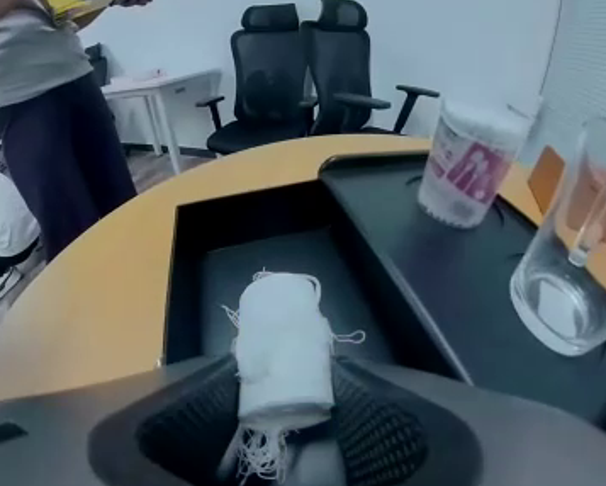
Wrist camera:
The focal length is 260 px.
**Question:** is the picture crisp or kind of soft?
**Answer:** it's kind of soft and a bit blurry, without much fine detail.

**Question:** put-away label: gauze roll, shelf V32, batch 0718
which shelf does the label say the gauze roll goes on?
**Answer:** the label says it goes on shelf V32.

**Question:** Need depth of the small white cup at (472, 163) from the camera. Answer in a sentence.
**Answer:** The depth at the small white cup at (472, 163) is 13.5 centimetres.

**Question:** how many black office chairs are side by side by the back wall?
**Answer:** there are two black office chairs side by side.

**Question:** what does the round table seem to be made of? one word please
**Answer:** wood

